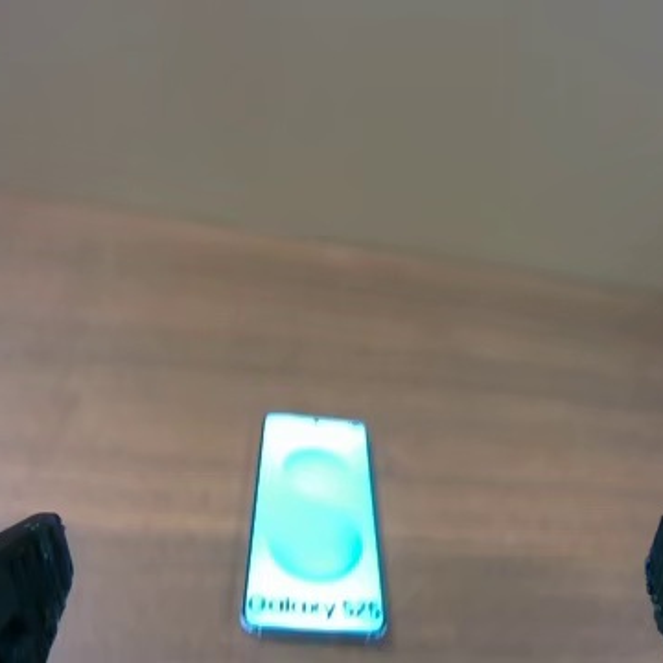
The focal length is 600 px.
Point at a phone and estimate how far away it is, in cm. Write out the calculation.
Pixel: (315, 562)
Edges: (253, 522), (377, 528)
Size in the image = √((377 − 253)² + (528 − 522)²) = 124 px
Real size ≈ 6.7 cm
Distance from the camera = focal length × real size ÷ size in the image = 600 × 6.7 ÷ 124 = 32.4 cm
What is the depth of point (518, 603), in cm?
31.9
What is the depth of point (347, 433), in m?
0.388
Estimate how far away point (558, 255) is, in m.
0.687
